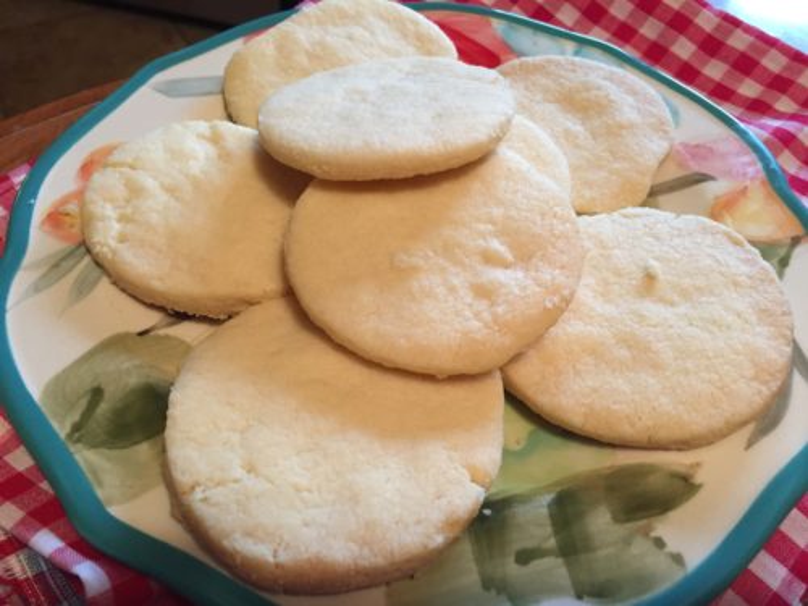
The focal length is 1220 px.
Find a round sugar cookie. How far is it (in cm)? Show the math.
Location: (324, 456)
Opposite edges: (168, 424), (488, 485)
Span in pixels = √((488 - 168)² + (485 - 424)²) = 326 px
Real span ≈ 7.2 cm
Distance = focal length × real span / span in pixels = 1220 × 7.2 / 326 = 26.9 cm
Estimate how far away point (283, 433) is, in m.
0.27
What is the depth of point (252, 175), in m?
0.31
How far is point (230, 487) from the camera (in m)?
0.26
